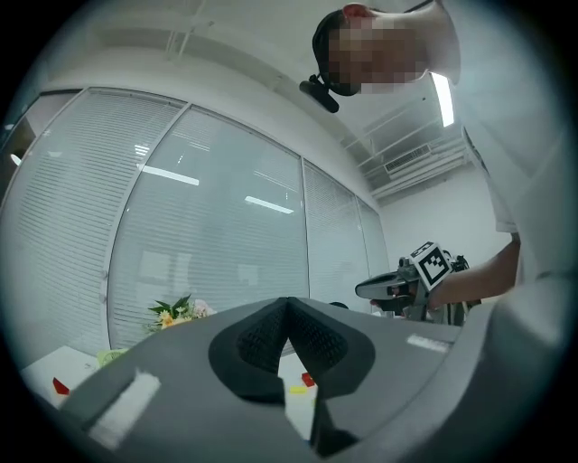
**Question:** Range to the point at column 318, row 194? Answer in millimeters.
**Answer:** About 1271 mm.

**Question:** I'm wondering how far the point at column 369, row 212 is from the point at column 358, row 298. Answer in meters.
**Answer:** 1.49 m or so.

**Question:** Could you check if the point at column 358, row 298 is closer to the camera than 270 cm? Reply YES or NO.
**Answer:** YES

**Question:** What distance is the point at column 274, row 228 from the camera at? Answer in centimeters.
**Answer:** The camera is 86 cm from the point at column 274, row 228.

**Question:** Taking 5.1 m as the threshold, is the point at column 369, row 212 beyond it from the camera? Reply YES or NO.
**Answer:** NO

